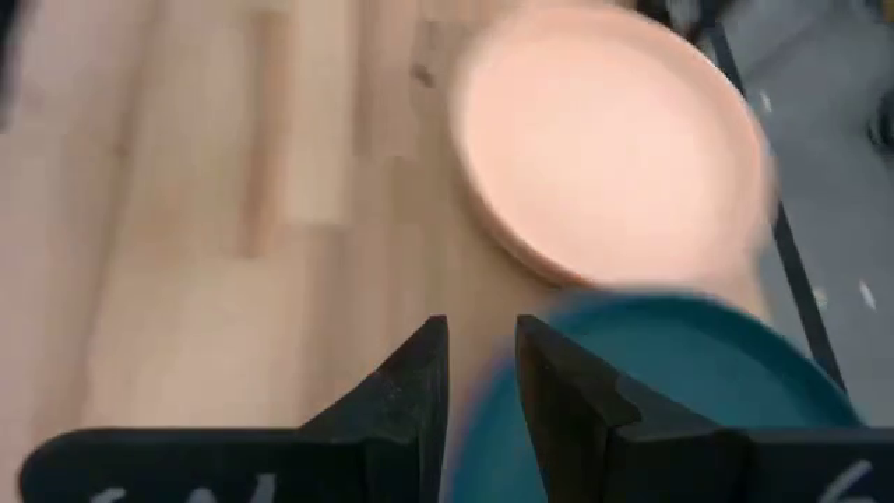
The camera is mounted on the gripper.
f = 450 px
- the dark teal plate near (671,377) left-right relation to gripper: Right
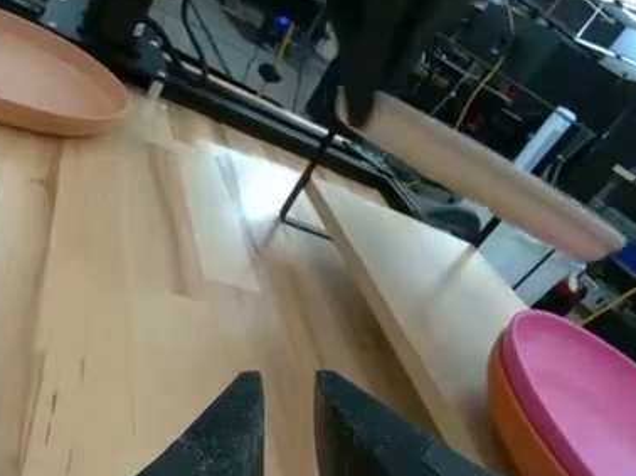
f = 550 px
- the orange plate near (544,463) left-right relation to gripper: Right
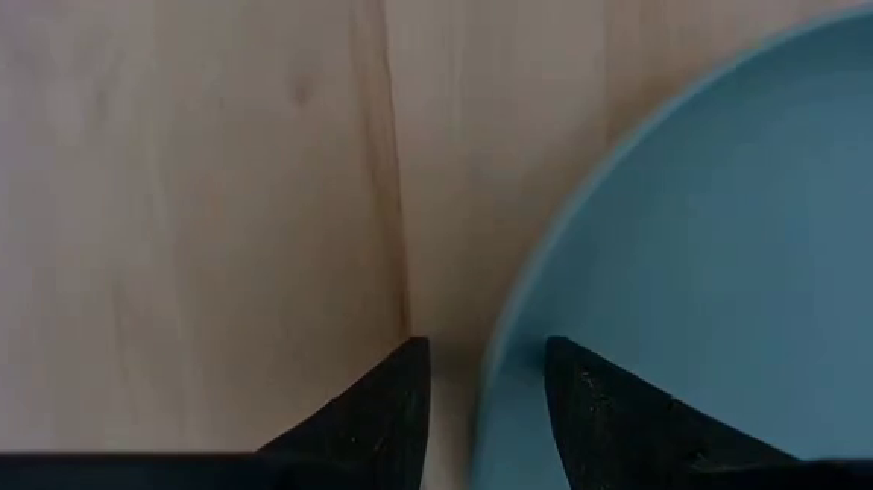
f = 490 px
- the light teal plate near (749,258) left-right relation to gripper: Right
